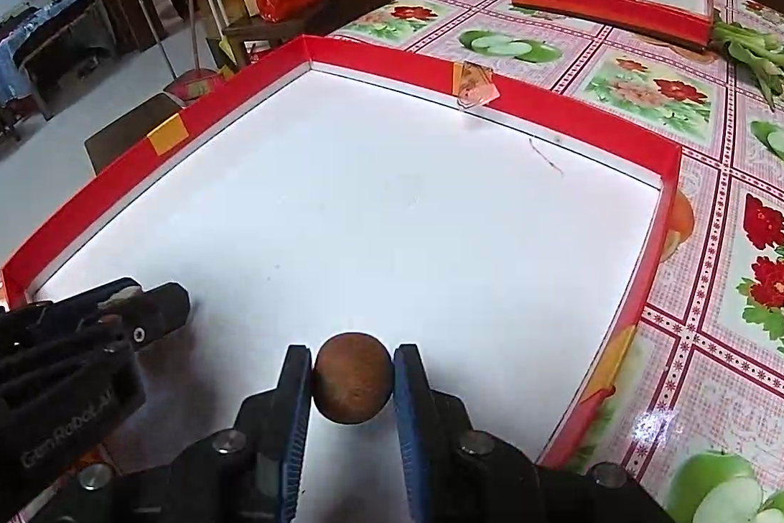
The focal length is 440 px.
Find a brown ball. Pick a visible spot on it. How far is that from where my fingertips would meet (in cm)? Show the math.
Where the fingertips would meet: at (352, 370), depth ≈ 12.9 cm
Brown ball: at (352, 366), depth ≈ 10.4 cm
Ahead = object depth − fingertip depth = 10.4 − 12.9 = -2.5 cm
Right of the fingertips ≈ 0.0 cm
Down from the fingertips ≈ -0.8 cm
Total distance = √(ahead² + right² + down²) = √((-2.5)² + 0.0² + (-0.8)²) = 2.6 cm
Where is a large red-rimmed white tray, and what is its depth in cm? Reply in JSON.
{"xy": [332, 194], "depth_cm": 18.9}
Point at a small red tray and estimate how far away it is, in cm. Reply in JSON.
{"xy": [678, 25], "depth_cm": 22.4}
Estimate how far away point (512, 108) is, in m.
0.192
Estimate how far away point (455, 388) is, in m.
0.124
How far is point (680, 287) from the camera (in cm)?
12.8
